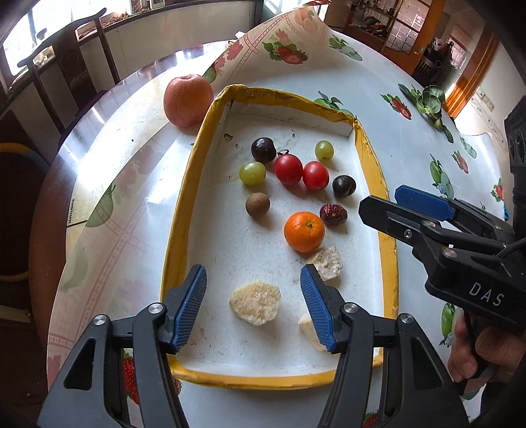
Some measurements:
Can I get the width of the brown longan at <257, 204>? Report lengths in mm.
23 mm.
which is deeper the apple at <188, 100> or the pale crumbly chunk at <254, 302>
The apple.
Which one is closer to the lens, the yellow-rimmed tray at <184, 204> or the brown longan at <257, 204>, in this image?
The yellow-rimmed tray.
